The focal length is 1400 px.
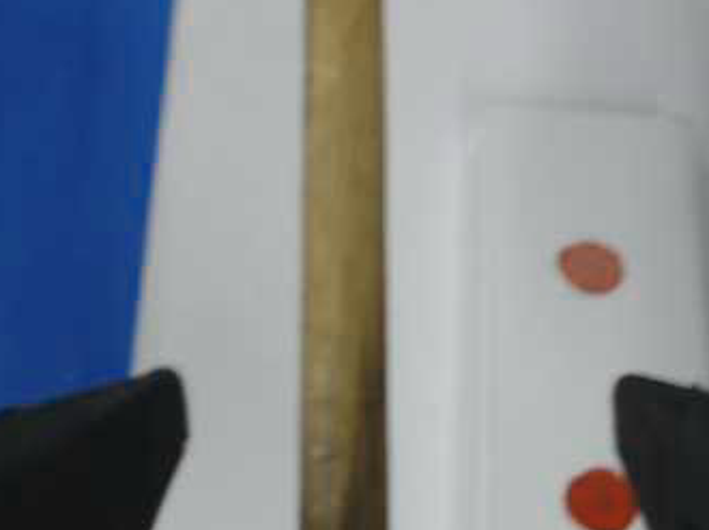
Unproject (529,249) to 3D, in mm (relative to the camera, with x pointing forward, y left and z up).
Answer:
(349, -44, 4)

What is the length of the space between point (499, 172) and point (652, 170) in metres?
0.040

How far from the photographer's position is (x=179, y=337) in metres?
0.354

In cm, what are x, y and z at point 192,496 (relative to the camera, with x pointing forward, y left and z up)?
(33.4, 3.9, -5.5)

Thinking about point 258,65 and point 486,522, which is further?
point 258,65

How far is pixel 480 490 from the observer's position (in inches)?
12.50

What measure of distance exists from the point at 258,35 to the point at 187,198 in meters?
0.057

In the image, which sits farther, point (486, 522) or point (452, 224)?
point (452, 224)

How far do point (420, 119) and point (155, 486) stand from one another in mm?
252

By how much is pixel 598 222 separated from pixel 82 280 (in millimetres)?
133

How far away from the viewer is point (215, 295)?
14.19 inches

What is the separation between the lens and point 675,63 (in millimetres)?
405

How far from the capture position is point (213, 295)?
36.0cm

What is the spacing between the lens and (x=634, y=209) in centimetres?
35.6

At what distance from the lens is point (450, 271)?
0.367m

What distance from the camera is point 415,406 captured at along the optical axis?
34.8 centimetres

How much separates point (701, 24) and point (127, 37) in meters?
0.167

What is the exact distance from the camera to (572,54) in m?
0.404

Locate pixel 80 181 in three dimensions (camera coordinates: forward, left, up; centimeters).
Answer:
(37.6, 7.3, 2.2)

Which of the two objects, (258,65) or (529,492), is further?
(258,65)

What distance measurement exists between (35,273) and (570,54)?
0.533 feet
